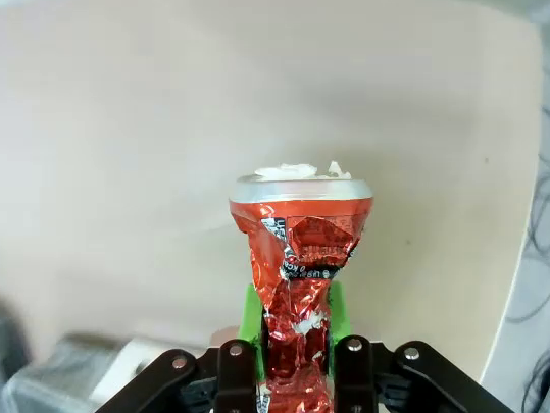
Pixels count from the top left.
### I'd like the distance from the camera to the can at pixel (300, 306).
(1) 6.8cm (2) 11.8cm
(2) 11.8cm

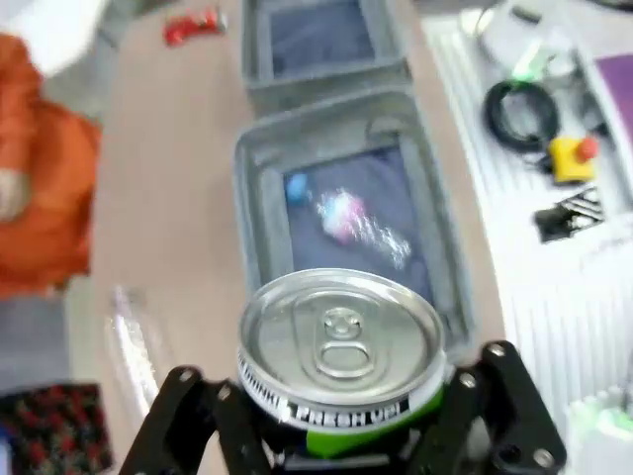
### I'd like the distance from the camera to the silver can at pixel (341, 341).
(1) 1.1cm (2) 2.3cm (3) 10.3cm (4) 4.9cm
(3) 10.3cm

